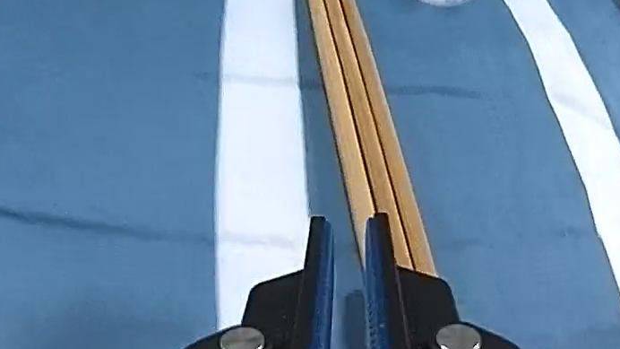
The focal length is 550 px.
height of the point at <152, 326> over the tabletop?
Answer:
0 mm
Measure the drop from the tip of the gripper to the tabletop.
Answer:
28 mm
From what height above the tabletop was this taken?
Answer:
147 mm
